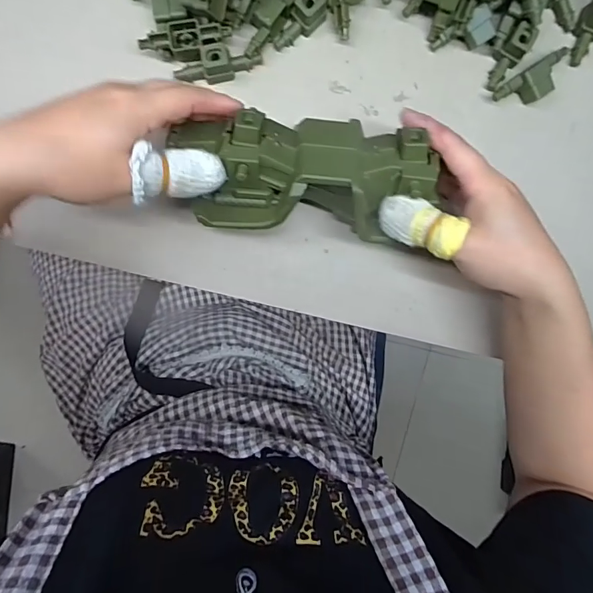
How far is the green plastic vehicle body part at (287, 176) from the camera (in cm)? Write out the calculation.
Opposite edges: (166, 146), (438, 173)
Real span: about 18.8 cm
Span in the image = sqrt((438 - 166)^2 + (173 - 146)^2) = 273 px
Focal length: about 430 px
Distance = focal length * real span / span in the image = 430 * 18.8 / 273 = 29.6 cm
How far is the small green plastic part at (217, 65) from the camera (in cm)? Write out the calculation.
Opposite edges: (173, 72), (261, 56)
Real span: about 6.8 cm
Span in the image = sqrt((261 - 173)^2 + (72 - 56)^2) = 89 px
Distance = focal length * real span / span in the image = 430 * 6.8 / 89 = 32.9 cm
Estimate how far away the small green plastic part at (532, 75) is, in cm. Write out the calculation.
Opposite edges: (492, 99), (570, 49)
Real span: about 7.3 cm
Span in the image = sqrt((570 - 492)^2 + (99 - 49)^2) = 93 px
Distance = focal length * real span / span in the image = 430 * 7.3 / 93 = 33.8 cm
